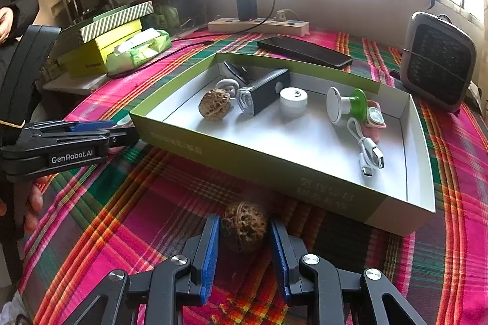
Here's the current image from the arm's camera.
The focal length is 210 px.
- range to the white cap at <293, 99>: 18.0 cm
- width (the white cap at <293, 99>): 2.6 cm
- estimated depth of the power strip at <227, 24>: 43.8 cm
